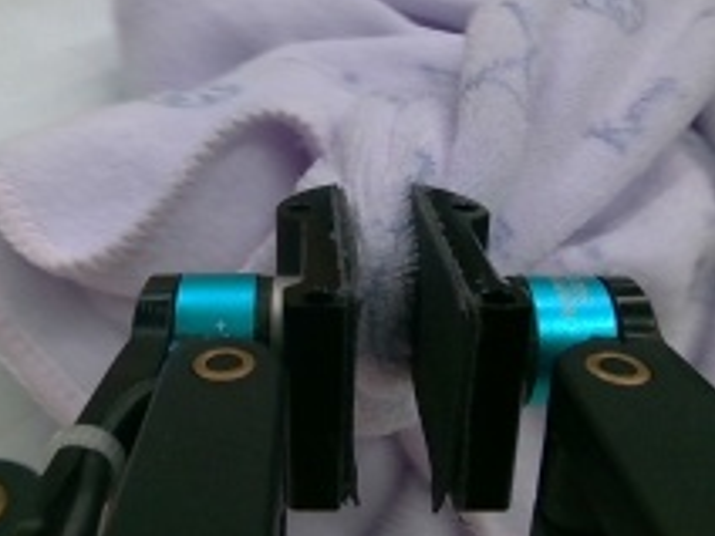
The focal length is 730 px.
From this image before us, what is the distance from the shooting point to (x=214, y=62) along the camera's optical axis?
20.6cm

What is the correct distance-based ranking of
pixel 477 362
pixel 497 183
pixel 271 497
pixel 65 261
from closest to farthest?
pixel 271 497 → pixel 477 362 → pixel 65 261 → pixel 497 183

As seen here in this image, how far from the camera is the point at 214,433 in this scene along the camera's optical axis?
0.06m

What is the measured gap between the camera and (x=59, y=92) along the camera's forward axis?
23.2 cm

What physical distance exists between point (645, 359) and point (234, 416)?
41 mm

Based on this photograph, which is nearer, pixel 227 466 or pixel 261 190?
pixel 227 466

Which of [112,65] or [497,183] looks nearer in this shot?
[497,183]

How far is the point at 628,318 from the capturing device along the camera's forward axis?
0.265 feet

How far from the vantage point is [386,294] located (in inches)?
3.92

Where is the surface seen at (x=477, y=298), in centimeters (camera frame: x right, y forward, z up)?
(1.2, 7.7, -0.3)

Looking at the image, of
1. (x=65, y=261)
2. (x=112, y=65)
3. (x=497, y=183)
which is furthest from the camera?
(x=112, y=65)

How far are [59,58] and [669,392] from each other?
235mm

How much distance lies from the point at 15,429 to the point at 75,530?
11.4cm

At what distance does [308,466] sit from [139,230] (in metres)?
0.05

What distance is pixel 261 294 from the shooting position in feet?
0.27

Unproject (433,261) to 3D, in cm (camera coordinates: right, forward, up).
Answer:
(0.9, 8.9, 0.1)

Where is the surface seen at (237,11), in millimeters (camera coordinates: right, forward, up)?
(-35, 210, 76)

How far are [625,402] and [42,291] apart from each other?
3.80 inches

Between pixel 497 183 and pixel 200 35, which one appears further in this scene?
pixel 200 35

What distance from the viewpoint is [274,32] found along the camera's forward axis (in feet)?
0.69

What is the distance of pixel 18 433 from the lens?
0.511 ft

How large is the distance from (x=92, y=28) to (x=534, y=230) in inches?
7.94

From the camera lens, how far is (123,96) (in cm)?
23.5
